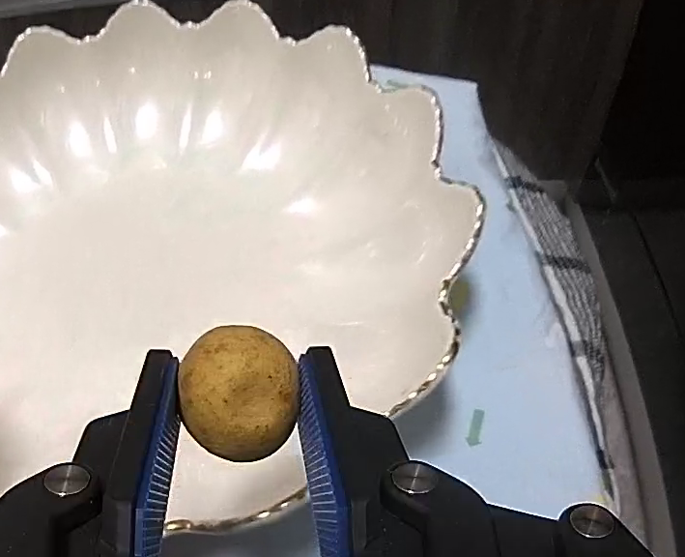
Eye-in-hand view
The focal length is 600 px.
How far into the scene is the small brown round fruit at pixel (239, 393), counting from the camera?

10.9 cm

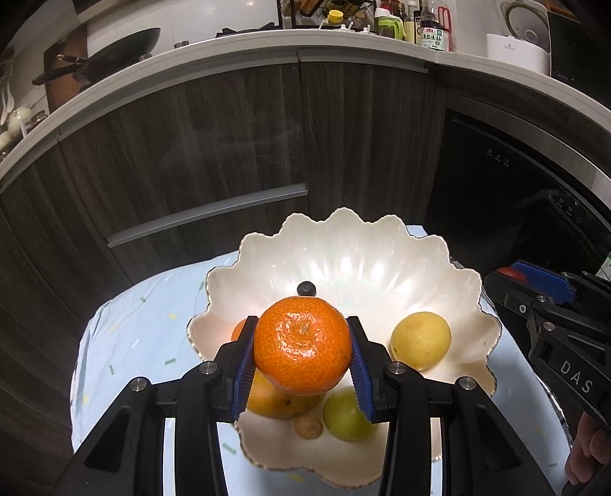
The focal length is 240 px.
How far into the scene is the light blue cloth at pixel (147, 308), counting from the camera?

27.4 cm

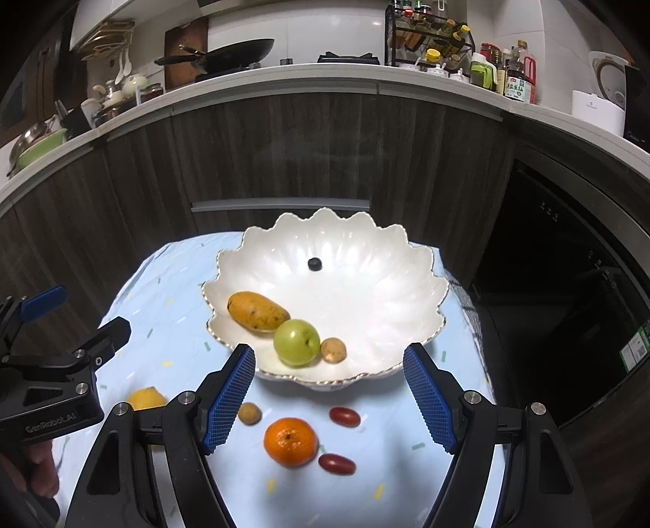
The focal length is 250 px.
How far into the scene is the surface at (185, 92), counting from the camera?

44.5 cm

